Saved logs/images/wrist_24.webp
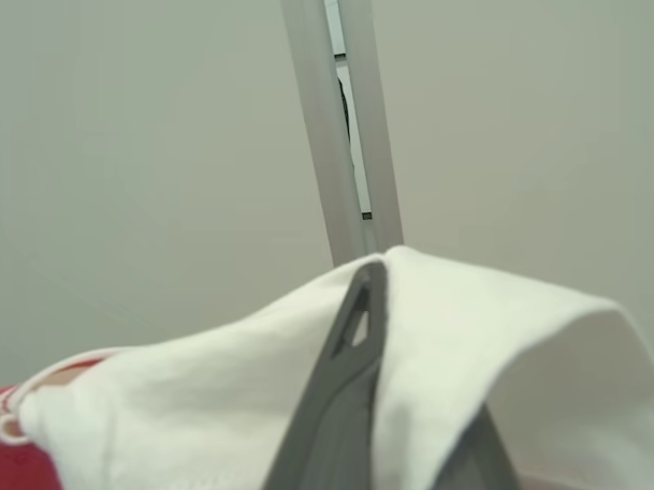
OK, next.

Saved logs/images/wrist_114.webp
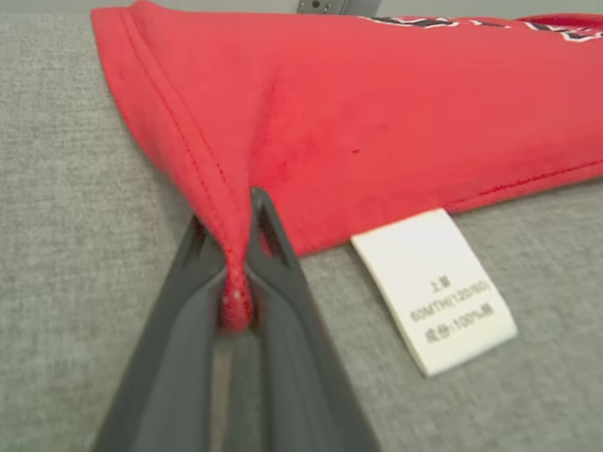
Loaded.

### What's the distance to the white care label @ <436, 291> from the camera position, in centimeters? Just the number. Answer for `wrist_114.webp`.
10.8

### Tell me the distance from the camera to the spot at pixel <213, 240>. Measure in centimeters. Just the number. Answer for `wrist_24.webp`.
62.2

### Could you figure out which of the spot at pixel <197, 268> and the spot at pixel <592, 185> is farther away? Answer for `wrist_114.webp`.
spot at pixel <592, 185>

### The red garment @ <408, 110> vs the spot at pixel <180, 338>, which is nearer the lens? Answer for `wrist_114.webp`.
spot at pixel <180, 338>

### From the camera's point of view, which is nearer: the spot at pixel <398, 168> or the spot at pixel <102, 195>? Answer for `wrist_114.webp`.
spot at pixel <102, 195>

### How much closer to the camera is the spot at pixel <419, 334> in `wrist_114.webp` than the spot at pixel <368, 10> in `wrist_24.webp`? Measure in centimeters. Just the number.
38.9

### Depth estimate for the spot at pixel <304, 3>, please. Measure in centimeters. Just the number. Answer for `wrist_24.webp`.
50.2

